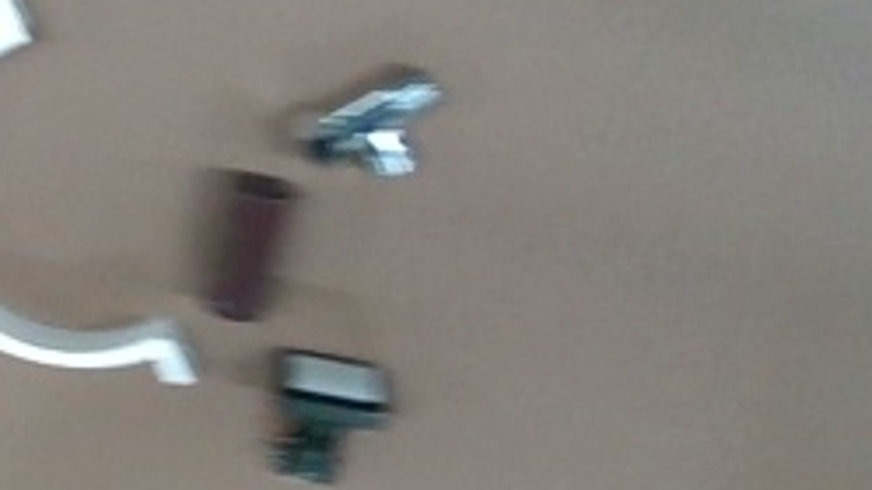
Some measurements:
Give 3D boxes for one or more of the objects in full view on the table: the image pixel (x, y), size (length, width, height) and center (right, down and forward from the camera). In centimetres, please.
- dark brown cylinder: [257, 208], [6.1, 2.9, 2.3], [-8.2, -0.1, 60.1] cm

